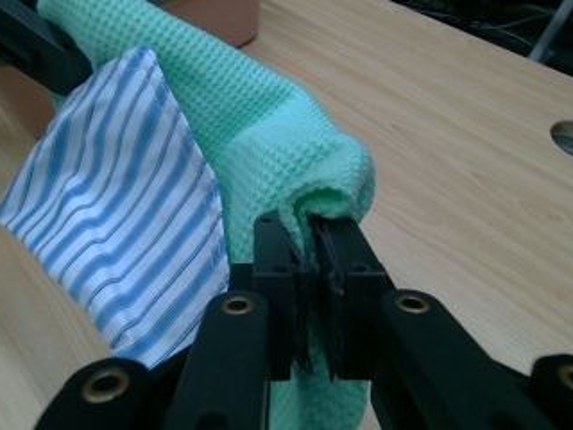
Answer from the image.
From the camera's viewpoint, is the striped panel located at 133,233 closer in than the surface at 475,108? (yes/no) yes
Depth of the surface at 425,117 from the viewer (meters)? 0.343
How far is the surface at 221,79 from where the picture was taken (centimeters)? 12.2
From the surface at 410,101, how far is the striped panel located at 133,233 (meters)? 0.299
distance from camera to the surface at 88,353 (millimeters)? 211
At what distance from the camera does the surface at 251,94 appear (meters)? 0.123
